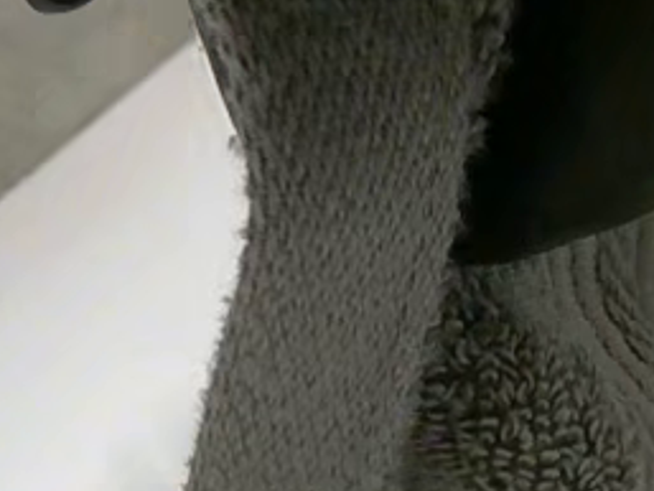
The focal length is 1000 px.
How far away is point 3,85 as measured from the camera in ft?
2.240

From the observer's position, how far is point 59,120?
70.5 centimetres

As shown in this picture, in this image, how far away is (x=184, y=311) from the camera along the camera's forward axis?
1.476 feet

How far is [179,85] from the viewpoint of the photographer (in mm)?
679

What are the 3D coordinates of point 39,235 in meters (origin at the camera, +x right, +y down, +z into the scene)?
(-0.174, -0.006, 0.610)

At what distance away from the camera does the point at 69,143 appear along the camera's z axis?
2.320 ft

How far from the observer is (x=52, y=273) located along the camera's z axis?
0.559m

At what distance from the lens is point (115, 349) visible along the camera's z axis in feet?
1.499

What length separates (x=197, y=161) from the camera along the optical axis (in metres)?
0.568

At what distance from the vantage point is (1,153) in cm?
69.3
